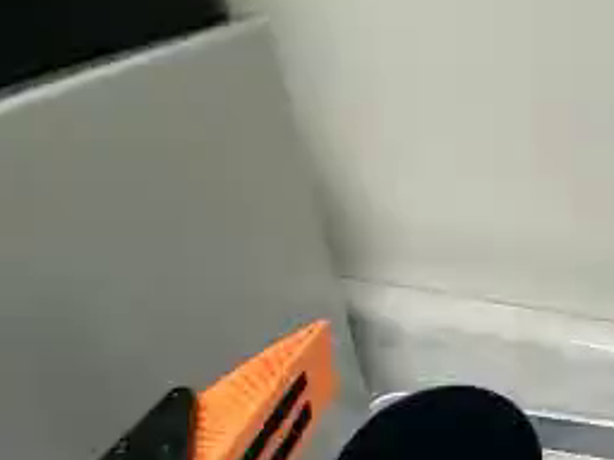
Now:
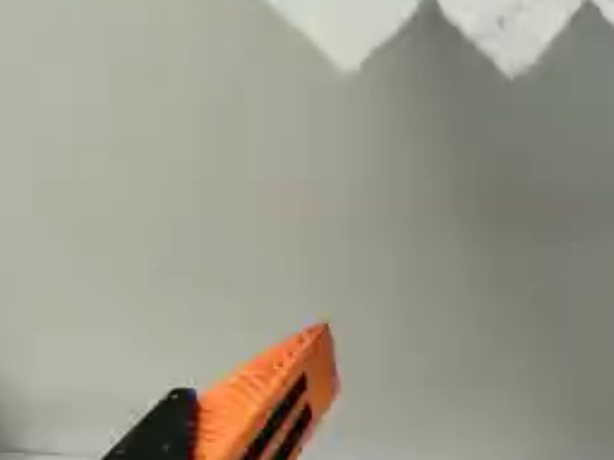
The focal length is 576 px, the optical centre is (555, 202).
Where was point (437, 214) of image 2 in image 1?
out of view
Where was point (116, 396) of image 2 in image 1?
[479, 230]
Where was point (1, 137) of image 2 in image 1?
out of view
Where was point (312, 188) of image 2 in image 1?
out of view
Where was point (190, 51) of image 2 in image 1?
out of view
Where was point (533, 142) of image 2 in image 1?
out of view
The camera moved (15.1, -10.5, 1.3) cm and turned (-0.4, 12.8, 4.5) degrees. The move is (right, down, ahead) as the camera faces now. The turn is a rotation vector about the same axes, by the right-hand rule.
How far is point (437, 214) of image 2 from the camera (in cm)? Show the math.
Same point in image 1: out of view, so can't triangulate
Depth by eye ≈ 30.6 cm
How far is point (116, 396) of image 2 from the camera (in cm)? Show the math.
Same point in image 1: (479, 230)
Lens distortion: small
Without the rotation = (479, 230) rotated by (0.4, -12.8, -4.5) degrees = (344, 239)
Shift in x = 344 - 116 = 228 px
Pixels from centre = 344 - 555 = -211 px
Depth = (focal length × move right - pixels from centre × move ahead) / shift = (576 × 15.1 - (-211) × 1.3) / 228 = (8697.6 - (-274.3)) / 228 = 8971.9 / 228 = 39.4 cm
